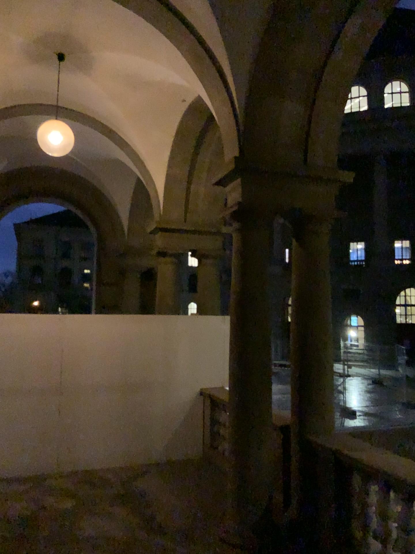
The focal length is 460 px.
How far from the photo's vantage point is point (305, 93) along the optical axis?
441 centimetres

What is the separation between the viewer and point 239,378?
4180mm

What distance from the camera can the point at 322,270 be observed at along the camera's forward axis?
4523 millimetres

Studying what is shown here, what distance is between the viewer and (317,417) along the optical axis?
4.34 metres

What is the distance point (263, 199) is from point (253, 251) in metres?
0.50

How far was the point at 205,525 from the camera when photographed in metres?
4.44

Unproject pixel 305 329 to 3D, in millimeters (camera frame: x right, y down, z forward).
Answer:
(965, 569, 4547)

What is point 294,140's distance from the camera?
4.51m

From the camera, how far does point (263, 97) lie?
14.0 feet

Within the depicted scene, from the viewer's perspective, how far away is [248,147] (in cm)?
431

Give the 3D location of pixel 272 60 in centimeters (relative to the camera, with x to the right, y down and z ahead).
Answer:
(59, -189, 416)

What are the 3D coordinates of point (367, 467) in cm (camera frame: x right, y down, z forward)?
(123, 150, 355)

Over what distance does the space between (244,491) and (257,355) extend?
3.91 feet

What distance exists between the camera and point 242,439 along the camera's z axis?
13.5 feet
